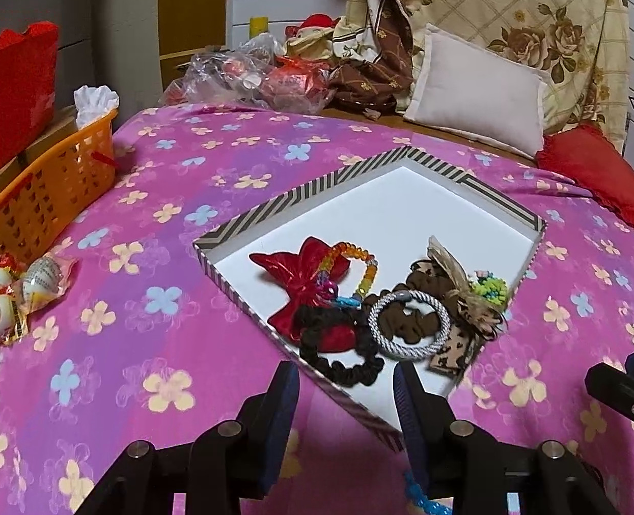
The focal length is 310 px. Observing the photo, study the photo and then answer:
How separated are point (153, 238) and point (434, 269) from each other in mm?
278

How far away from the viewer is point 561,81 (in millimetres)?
642

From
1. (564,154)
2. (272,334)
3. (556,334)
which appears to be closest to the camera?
(272,334)

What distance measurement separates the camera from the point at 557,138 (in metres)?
0.64

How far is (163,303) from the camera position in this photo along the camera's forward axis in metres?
0.25

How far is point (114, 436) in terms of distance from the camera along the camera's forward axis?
0.16 meters

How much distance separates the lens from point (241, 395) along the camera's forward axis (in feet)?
0.65

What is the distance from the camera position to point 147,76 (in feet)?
3.60

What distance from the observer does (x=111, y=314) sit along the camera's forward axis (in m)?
0.24

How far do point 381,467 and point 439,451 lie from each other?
0.409ft

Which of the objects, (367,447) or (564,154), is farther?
(564,154)

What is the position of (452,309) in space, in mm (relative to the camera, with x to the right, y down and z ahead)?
(105, 39, 223)

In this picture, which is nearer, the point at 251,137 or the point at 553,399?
the point at 553,399

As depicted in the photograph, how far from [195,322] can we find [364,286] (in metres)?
0.14

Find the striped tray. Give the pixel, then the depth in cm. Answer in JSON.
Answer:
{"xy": [297, 197], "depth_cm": 32.0}

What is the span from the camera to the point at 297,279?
24.4 cm

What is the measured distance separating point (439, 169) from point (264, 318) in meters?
0.31

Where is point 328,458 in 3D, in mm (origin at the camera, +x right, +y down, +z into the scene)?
(5, 124, 165)
